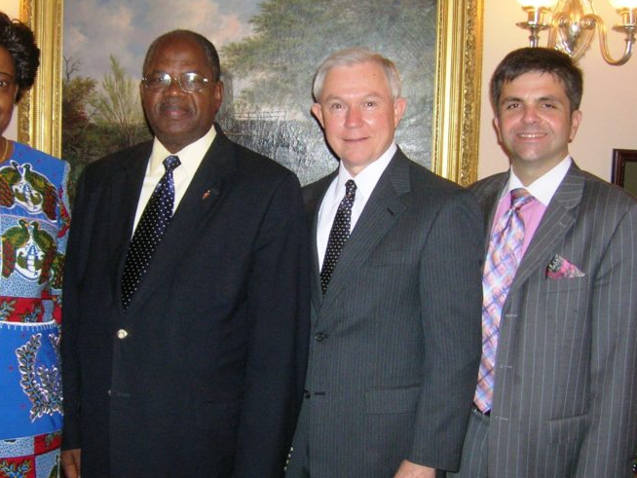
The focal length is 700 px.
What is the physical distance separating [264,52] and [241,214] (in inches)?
61.1

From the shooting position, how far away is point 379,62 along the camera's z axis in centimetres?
179

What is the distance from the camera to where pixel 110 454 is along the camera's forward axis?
160 cm

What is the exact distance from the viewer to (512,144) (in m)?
1.89

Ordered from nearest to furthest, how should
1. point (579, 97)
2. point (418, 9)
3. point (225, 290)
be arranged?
point (225, 290)
point (579, 97)
point (418, 9)

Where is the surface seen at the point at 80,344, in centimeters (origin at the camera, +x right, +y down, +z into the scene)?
(-58, 26, 168)

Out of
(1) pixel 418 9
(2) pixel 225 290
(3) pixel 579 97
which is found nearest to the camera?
(2) pixel 225 290

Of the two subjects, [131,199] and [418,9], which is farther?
[418,9]

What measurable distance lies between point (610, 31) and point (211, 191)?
222 cm

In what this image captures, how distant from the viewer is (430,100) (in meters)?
3.01

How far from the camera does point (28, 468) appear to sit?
5.49 feet

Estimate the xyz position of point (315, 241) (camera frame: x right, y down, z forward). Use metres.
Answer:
(-0.01, 0.01, 1.81)

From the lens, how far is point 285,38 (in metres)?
2.98

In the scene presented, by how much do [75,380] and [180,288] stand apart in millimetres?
415

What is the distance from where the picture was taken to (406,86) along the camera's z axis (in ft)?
9.87

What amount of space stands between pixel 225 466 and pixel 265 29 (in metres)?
1.96

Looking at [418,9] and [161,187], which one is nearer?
[161,187]

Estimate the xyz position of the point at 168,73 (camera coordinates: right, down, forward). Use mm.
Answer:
(-355, -393, 1636)

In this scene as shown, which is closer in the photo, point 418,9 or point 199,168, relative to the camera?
point 199,168

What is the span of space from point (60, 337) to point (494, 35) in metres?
2.20

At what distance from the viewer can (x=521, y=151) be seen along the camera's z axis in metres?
1.87

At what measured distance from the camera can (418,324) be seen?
1674mm

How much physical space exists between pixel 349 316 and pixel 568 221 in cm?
59
